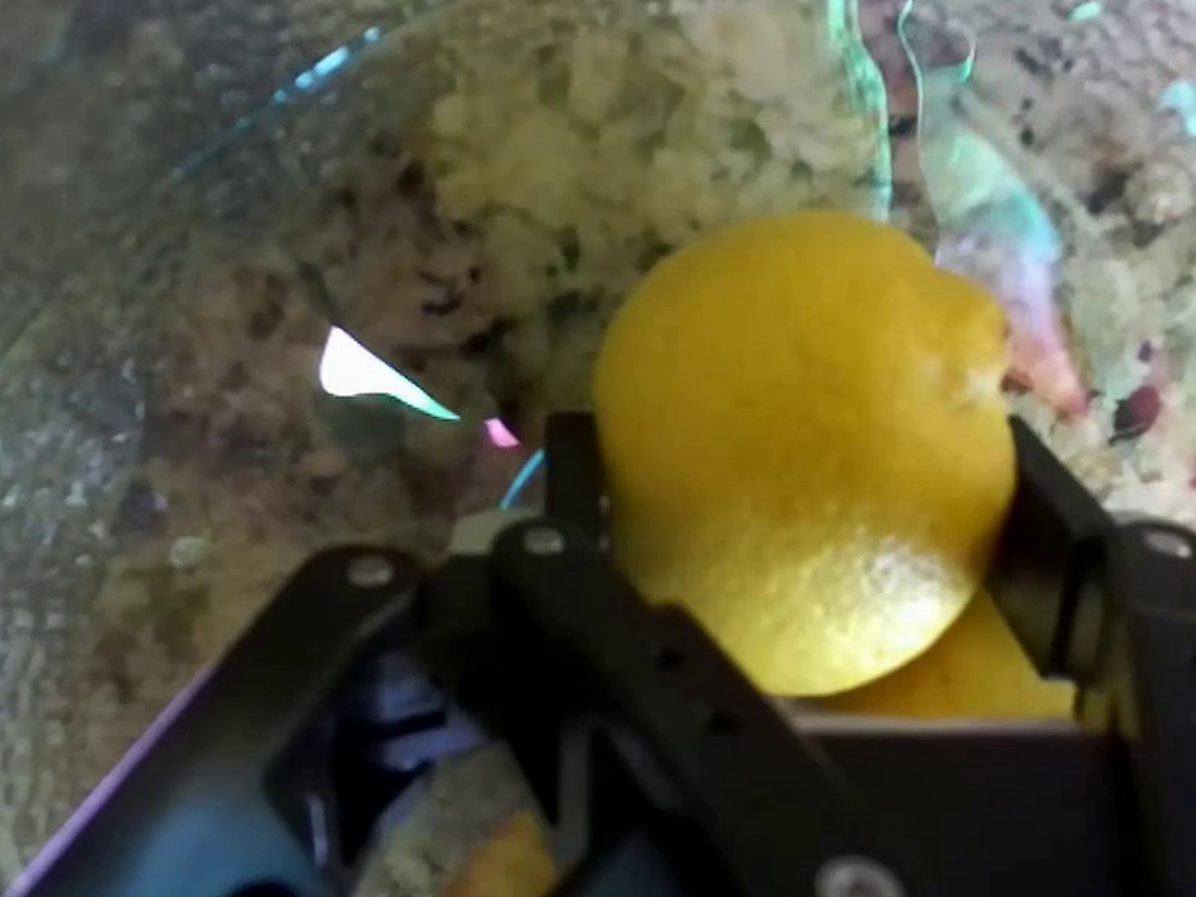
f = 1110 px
How wide is the lemon at (804, 360) from the gripper's point of view (mm)? -> 53 millimeters
